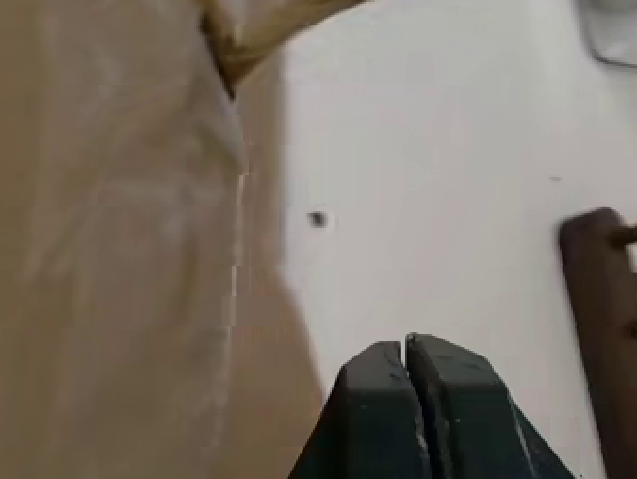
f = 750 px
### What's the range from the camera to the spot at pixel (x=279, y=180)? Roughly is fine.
24 cm

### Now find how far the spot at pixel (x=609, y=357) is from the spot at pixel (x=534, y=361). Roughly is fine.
3 cm

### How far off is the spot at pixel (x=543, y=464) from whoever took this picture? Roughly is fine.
7 cm

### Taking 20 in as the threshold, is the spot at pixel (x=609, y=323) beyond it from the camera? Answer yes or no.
no

